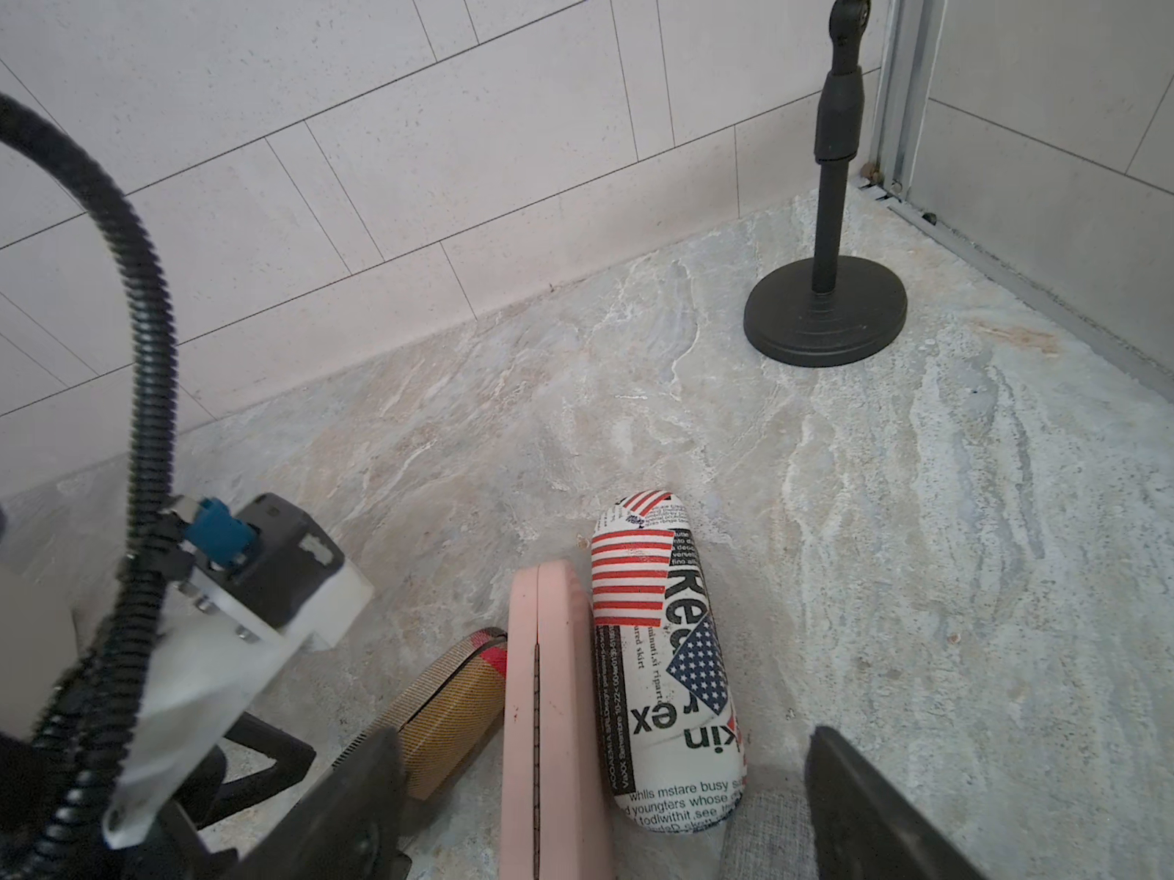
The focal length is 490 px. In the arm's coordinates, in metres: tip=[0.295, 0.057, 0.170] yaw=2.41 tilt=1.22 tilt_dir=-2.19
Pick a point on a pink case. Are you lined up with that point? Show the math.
Pink case: at (548, 724)
Going straight down, the gripper lands at: (708, 858)
Gap right in the picture ≈ -0.048 m
Gap up in the picture ≈ 0.034 m
Picture right, in the arm's axes = (cos(yaw), sin(yaw)) = (cos(2.41), sin(2.41)) = (-0.744, 0.668)
Picture up, in the arm's axes = (-sin(yaw), cos(yaw)) = (-0.668, -0.744)
Move = gap right × picture right + gap up × picture up = -0.048 × (-0.744, 0.668) + 0.034 × (-0.668, -0.744) = (0.013, -0.057) m
Goal = tip + move = (0.295, 0.057) + (0.013, -0.057) = (0.308, 0.000) m
Distance to move = √(0.013² + (-0.057)²) = 0.058 m
Lined up (within 0.02 m)? 0.058 ≥ 0.02, so no
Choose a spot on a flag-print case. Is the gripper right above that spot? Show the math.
Flag-print case: at (660, 656)
Going straight down, the gripper lands at: (708, 858)
Gap right in the picture ≈ -0.008 m
Gap up in the picture ≈ 0.067 m
Picture right, in the arm's axes = (cos(yaw), sin(yaw)) = (cos(2.41), sin(2.41)) = (-0.744, 0.668)
Picture up, in the arm's axes = (-sin(yaw), cos(yaw)) = (-0.668, -0.744)
Move = gap right × picture right + gap up × picture up = -0.008 × (-0.744, 0.668) + 0.067 × (-0.668, -0.744) = (-0.039, -0.055) m
Goal = tip + move = (0.295, 0.057) + (-0.039, -0.055) = (0.256, 0.002) m
Distance to move = √((-0.039)² + (-0.055)²) = 0.067 m
Lined up (within 0.02 m)? 0.067 ≥ 0.02, so no
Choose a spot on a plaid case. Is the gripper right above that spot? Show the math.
Plaid case: at (448, 701)
Going straight down, the gripper lands at: (708, 858)
Gap right in the picture ≈ -0.103 m
Gap up in the picture ≈ 0.050 m
Picture right, in the arm's axes = (cos(yaw), sin(yaw)) = (cos(2.41), sin(2.41)) = (-0.744, 0.668)
Picture up, in the arm's axes = (-sin(yaw), cos(yaw)) = (-0.668, -0.744)
Move = gap right × picture right + gap up × picture up = -0.103 × (-0.744, 0.668) + 0.050 × (-0.668, -0.744) = (0.043, -0.106) m
Goal = tip + move = (0.295, 0.057) + (0.043, -0.106) = (0.338, -0.049) m
Distance to move = √(0.043² + (-0.106)²) = 0.114 m
Lined up (within 0.02 m)? 0.114 ≥ 0.02, so no
